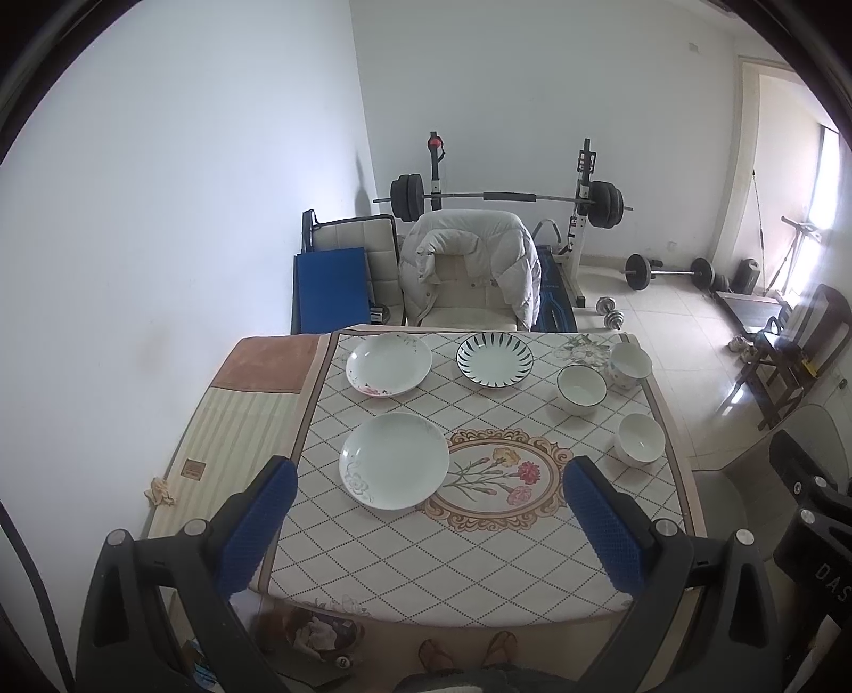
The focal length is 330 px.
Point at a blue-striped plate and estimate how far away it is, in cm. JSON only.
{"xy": [492, 359], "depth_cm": 75.7}
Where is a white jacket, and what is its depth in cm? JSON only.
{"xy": [495, 244], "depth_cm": 116.6}
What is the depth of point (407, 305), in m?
1.395
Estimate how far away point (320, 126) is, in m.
1.209
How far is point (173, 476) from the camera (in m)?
0.569
